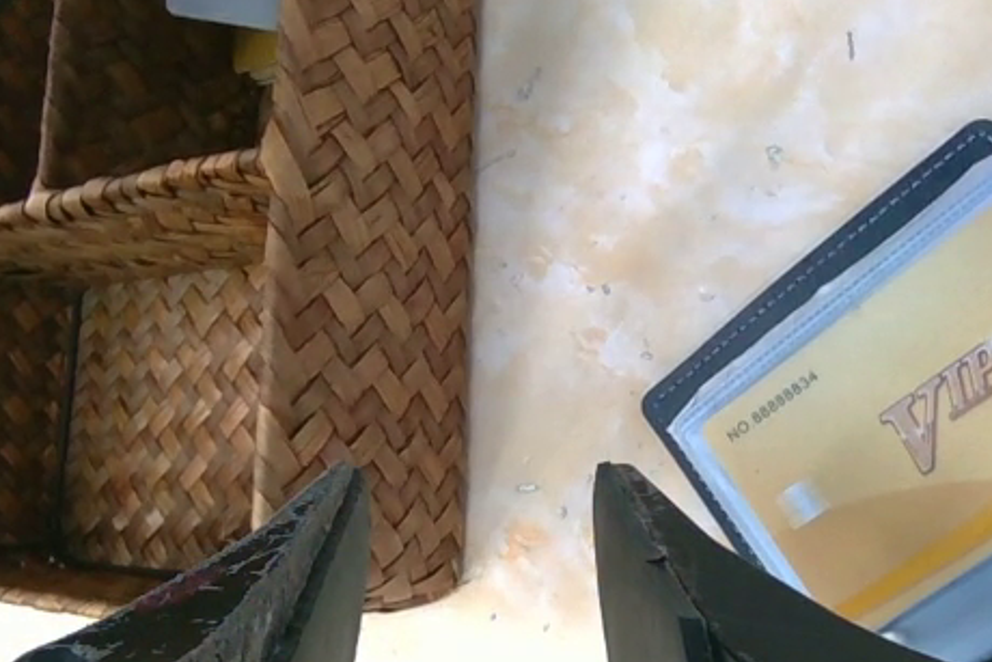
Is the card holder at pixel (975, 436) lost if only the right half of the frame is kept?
No.
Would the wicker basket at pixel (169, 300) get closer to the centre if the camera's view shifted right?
No.
